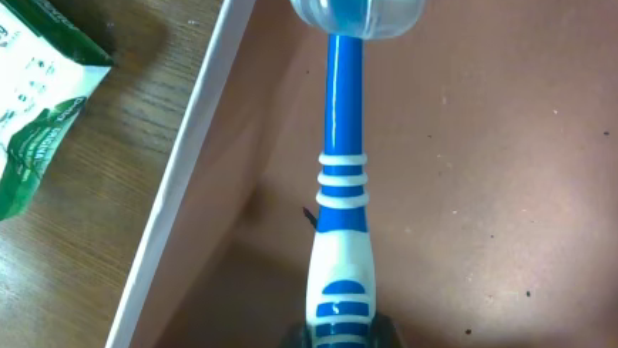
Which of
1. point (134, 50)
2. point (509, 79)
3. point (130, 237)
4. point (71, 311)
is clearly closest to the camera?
point (509, 79)

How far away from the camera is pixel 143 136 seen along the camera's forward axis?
0.20 meters

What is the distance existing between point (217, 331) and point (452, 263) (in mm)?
114

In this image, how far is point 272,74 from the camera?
0.582 ft

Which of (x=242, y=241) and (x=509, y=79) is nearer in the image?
(x=509, y=79)

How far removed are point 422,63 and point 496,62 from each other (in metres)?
0.03

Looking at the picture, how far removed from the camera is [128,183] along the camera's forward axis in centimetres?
21.0

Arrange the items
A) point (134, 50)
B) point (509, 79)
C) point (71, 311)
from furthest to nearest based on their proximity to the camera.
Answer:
1. point (71, 311)
2. point (134, 50)
3. point (509, 79)

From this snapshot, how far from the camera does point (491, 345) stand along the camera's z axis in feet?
0.63

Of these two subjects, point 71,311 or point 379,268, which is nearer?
point 379,268

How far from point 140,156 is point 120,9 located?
61mm

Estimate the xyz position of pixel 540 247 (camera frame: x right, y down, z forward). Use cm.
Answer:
(8.9, 2.8, 17.5)

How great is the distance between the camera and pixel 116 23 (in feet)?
0.62

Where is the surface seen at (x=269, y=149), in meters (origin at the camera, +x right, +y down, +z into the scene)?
(-0.016, -0.010, 0.188)

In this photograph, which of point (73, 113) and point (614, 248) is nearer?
point (614, 248)

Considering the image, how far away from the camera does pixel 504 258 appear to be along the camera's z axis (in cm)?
18.0

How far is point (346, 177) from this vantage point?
8.8 cm

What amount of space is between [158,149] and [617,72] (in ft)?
0.58

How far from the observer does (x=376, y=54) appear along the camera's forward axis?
0.17 m

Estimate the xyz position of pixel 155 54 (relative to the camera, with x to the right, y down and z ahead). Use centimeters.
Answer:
(-6.2, -4.8, 19.0)

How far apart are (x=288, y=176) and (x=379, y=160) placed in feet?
0.12

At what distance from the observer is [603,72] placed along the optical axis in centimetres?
15.3

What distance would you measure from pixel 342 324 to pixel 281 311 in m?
0.13
